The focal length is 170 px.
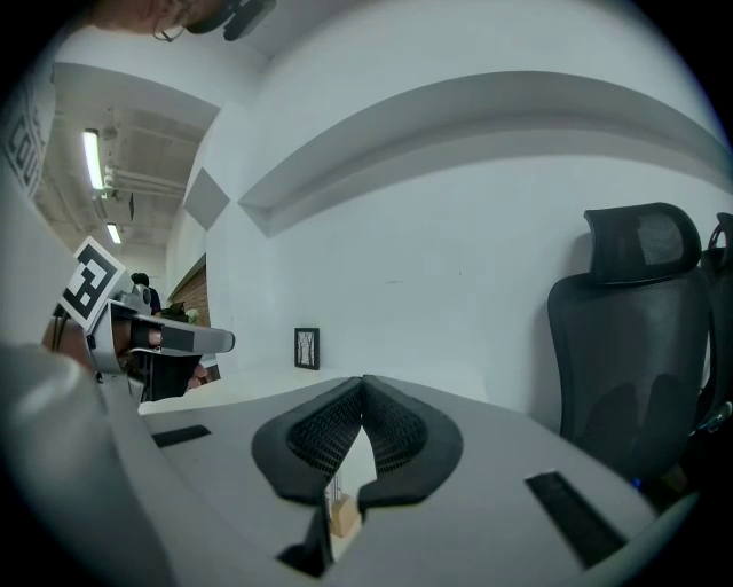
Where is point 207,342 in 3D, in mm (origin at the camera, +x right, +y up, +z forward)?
(-160, -53, 138)

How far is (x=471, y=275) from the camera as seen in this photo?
0.39 metres

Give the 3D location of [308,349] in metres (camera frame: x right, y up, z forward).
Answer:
(-0.209, -0.220, 0.617)

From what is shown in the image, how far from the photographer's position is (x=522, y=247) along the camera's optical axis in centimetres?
32.7

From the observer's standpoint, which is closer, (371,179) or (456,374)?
(456,374)

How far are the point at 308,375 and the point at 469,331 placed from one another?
1.711 ft

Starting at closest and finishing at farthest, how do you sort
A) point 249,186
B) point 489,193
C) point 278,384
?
point 489,193
point 278,384
point 249,186

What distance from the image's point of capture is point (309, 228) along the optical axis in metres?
0.63

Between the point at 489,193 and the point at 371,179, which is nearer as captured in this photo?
the point at 489,193

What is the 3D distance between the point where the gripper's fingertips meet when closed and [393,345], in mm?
409

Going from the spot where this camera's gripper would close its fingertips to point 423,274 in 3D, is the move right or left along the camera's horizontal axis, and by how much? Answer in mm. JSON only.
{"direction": "right", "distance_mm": 163}

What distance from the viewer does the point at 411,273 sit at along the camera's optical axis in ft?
1.51

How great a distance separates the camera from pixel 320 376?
1.778 feet

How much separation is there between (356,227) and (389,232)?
0.376 feet

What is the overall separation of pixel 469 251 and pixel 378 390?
1.384 feet

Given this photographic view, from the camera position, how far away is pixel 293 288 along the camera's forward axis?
677 millimetres

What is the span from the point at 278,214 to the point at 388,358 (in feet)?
2.50

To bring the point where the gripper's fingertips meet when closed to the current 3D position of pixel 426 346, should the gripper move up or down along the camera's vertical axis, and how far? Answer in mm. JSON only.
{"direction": "down", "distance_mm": 101}

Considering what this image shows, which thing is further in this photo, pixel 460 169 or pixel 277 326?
pixel 277 326

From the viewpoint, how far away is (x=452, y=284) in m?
0.41

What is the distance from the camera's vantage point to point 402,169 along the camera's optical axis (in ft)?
1.50

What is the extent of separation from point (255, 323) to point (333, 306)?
1.256ft

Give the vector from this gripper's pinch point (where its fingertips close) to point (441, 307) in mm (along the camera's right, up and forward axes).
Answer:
(207, 8, 321)

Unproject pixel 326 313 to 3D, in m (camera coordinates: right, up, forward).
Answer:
(-0.132, -0.082, 0.601)

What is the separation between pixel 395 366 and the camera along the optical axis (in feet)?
1.60

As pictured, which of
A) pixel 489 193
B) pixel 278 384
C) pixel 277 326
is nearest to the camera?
pixel 489 193

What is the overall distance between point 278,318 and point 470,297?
2.427 feet
